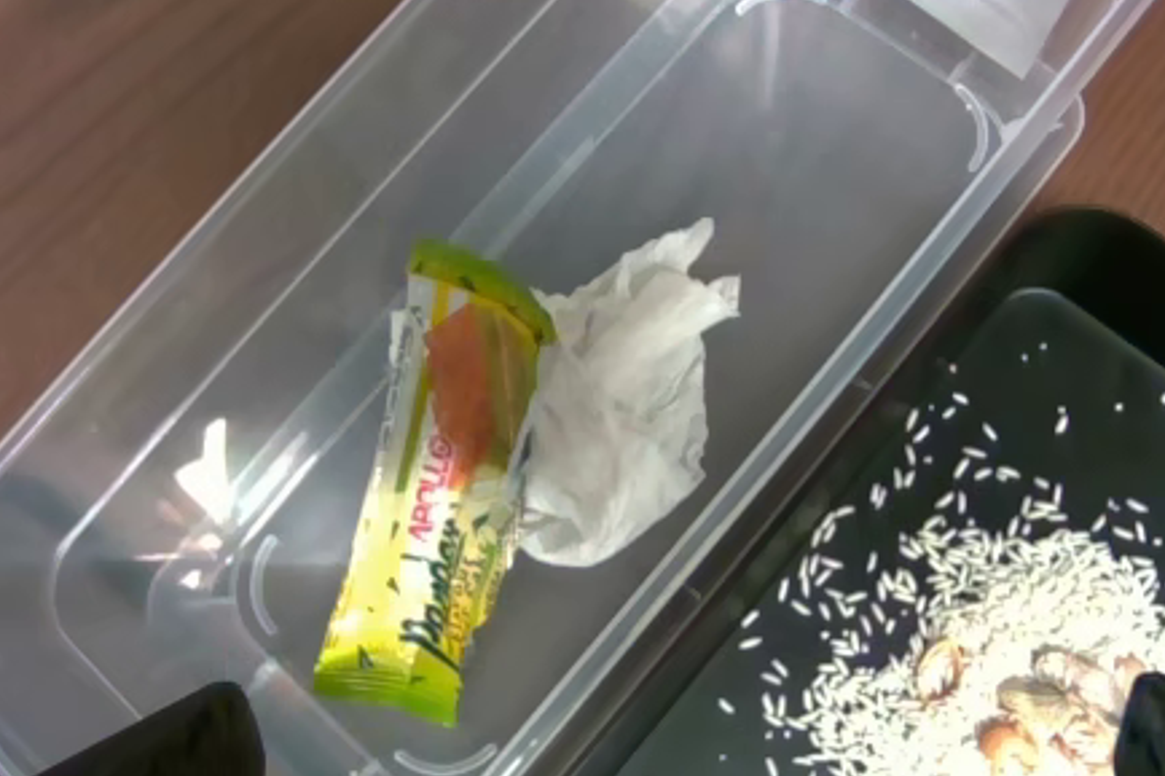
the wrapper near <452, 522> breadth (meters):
0.04
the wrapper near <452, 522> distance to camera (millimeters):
239
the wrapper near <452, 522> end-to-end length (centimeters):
13
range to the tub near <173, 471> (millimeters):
237
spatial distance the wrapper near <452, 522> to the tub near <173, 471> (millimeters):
77
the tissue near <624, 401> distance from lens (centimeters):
26
